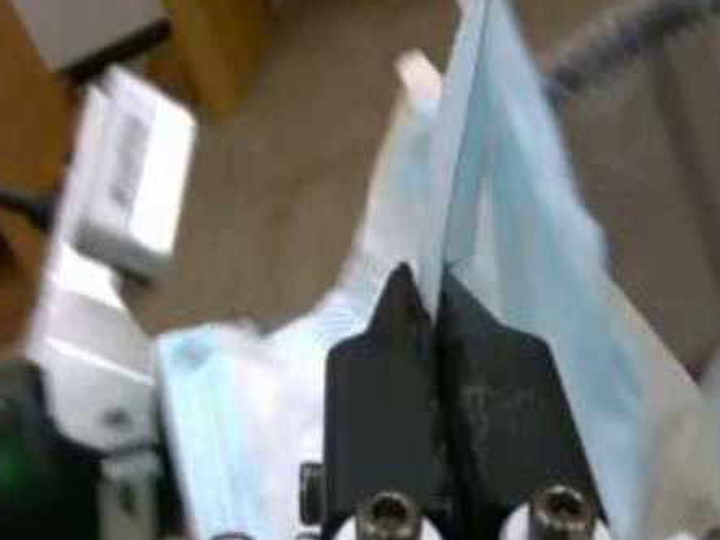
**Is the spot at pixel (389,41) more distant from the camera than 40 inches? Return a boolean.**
true

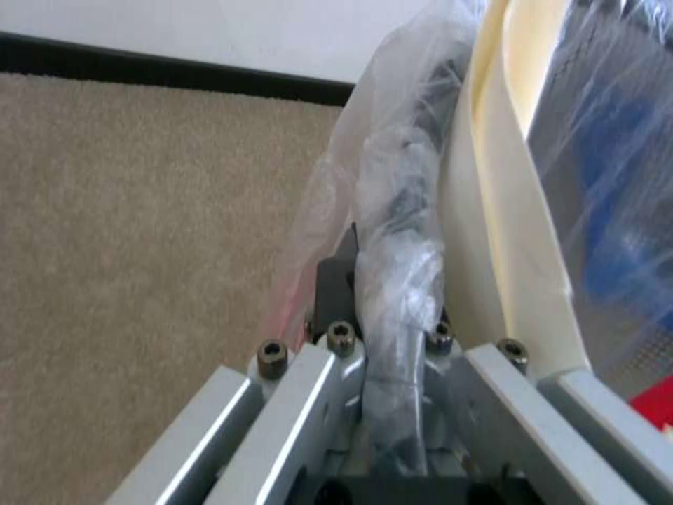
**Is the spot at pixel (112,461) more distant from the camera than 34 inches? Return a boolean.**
false

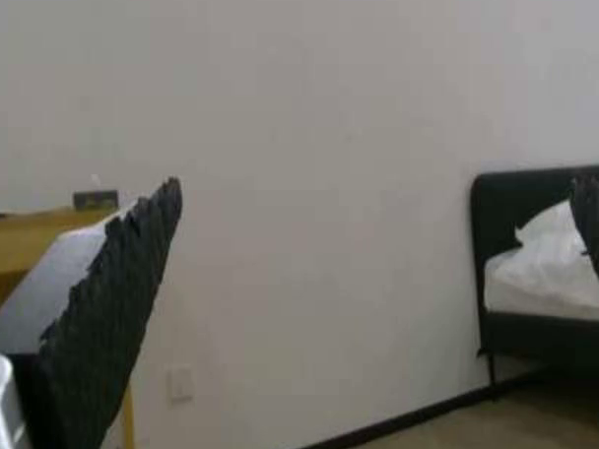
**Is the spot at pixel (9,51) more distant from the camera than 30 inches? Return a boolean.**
true

